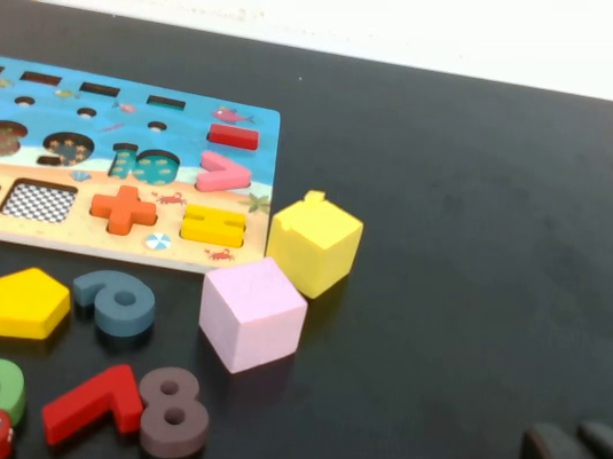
- the pale pink cube seen at (253, 311) physical width (mm): 45
- the flat yellow pentagon seen at (28, 302) distance from viewpoint (mm): 271
- Euclidean the pale pink cube seen at (253, 311)–the board seen at (187, 124) (mm): 186
- depth order the board seen at (187, 124) vs the pale pink cube seen at (253, 311) - farther: board
